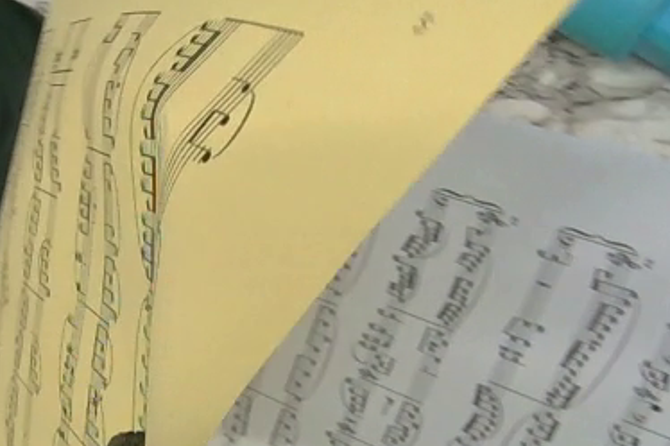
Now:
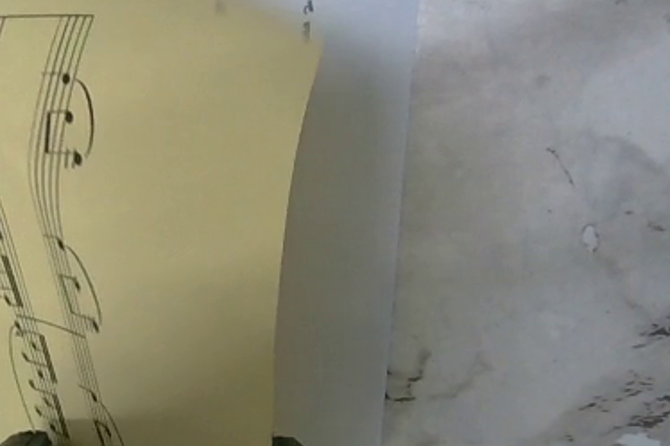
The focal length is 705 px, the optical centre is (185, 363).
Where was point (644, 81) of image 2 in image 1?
out of view
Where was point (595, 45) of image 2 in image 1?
out of view
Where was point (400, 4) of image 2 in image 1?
out of view
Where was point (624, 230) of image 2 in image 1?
out of view
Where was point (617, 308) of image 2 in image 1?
out of view
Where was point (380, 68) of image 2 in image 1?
out of view
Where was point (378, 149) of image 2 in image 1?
out of view
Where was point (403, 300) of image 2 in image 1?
out of view
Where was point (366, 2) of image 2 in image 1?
out of view
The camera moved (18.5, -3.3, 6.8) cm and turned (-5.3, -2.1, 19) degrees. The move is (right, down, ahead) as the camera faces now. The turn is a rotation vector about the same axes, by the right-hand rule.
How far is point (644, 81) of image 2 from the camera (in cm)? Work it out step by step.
Match in image 1: out of view, so can't triangulate
Estimated depth: about 11.6 cm
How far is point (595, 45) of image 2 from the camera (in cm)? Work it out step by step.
Match in image 1: out of view, so can't triangulate
Estimated depth: about 11.7 cm
